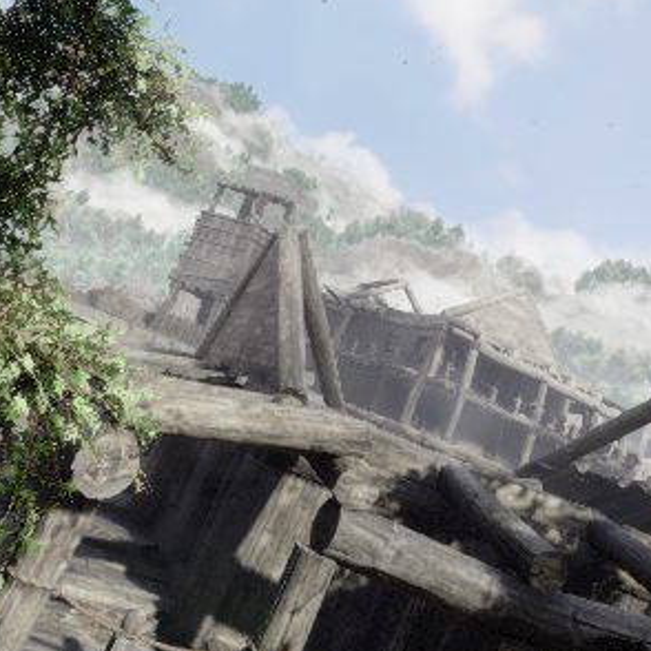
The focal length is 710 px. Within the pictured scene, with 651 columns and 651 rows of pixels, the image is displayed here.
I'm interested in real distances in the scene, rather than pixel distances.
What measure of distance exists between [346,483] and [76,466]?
254cm

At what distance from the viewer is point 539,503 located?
10.1m

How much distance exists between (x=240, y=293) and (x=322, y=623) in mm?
7945

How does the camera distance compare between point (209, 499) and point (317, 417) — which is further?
point (209, 499)

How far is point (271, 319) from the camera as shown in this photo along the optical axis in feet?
38.6

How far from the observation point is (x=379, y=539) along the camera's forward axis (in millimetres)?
6981

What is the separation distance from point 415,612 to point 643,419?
9.84 metres

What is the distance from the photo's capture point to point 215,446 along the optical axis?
1107 centimetres

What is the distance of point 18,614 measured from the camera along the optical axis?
19.6 ft

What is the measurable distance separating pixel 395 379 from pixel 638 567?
23.3 m

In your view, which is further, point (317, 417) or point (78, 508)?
point (317, 417)

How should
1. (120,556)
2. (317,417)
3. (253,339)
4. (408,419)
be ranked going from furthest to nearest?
(408,419) > (253,339) > (120,556) > (317,417)

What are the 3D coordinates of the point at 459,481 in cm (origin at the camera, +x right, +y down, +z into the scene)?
(159, 194, 925)

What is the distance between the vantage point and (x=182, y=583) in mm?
9244

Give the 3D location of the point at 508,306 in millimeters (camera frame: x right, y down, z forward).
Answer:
(8569, -940, 35972)

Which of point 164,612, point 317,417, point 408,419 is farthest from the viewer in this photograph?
point 408,419

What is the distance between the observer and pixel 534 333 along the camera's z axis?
122 feet

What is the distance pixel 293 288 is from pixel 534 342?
2752 cm

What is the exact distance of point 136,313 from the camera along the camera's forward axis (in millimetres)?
35851

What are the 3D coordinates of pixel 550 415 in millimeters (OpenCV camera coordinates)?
(10034, 4103, 34595)

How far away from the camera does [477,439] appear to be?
3480 centimetres

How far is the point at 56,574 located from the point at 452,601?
3.75m

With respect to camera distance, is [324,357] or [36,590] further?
[324,357]
